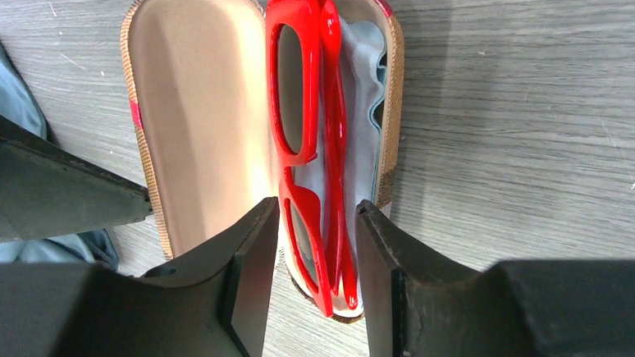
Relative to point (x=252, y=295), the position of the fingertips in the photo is higher.
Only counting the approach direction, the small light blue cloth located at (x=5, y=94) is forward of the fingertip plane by 214 mm.
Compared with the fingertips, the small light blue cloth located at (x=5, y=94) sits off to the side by 331 mm left.
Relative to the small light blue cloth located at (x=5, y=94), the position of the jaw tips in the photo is lower.
